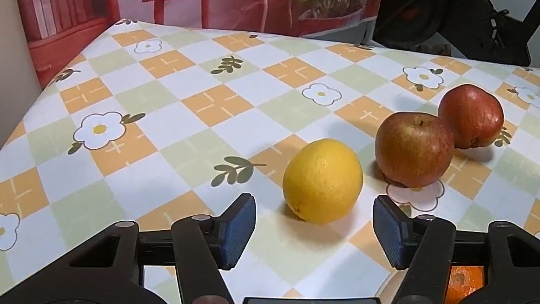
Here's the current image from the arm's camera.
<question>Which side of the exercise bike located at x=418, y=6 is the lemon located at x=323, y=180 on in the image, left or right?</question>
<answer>left</answer>
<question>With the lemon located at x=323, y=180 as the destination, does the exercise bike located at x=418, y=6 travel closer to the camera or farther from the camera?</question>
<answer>closer</answer>
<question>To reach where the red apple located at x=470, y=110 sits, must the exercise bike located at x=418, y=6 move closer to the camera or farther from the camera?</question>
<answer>closer</answer>
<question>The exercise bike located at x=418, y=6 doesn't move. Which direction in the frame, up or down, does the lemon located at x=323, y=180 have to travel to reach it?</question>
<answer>up</answer>
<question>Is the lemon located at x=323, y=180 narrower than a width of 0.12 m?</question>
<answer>yes</answer>
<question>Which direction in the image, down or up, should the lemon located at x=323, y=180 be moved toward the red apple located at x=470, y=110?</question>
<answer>up</answer>
